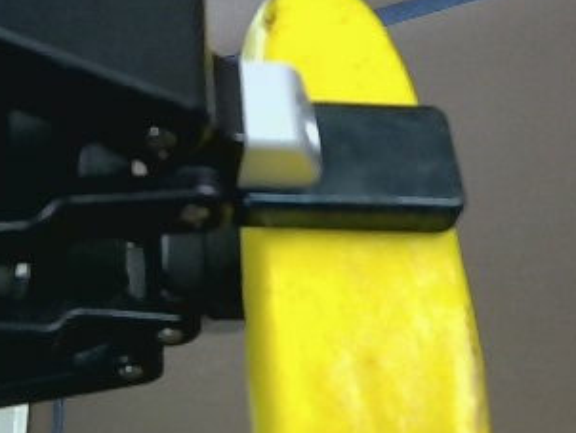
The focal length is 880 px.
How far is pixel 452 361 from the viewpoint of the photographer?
13.4 cm

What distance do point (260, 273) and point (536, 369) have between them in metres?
0.242

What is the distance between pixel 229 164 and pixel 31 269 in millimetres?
44

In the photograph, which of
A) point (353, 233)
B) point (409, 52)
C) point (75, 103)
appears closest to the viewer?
point (75, 103)

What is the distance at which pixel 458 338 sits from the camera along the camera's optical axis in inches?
5.35

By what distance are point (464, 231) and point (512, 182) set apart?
0.096ft

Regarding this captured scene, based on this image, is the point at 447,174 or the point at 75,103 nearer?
the point at 75,103

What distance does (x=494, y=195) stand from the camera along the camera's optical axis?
374 millimetres

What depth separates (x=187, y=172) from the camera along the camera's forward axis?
13.6 centimetres

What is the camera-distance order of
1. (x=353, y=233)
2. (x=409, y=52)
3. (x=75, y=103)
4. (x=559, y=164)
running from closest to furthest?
(x=75, y=103) < (x=353, y=233) < (x=559, y=164) < (x=409, y=52)

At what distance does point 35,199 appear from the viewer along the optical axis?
136 millimetres

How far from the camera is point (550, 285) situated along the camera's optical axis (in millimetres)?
354

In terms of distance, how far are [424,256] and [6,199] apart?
6.6 centimetres

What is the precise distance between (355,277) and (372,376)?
0.016m

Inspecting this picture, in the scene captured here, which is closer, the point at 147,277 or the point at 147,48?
the point at 147,48

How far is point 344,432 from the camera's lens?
128 millimetres

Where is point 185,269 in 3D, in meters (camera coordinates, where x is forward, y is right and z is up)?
(0.161, -0.019, -0.010)

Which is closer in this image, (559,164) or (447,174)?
(447,174)

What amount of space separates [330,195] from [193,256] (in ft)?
0.113

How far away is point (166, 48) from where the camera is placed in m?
0.126

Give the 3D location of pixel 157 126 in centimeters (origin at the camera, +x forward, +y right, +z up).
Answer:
(12.6, -1.9, 1.3)

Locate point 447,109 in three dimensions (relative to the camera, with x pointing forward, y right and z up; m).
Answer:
(0.393, 0.070, 0.047)

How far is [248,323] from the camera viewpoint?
139 millimetres
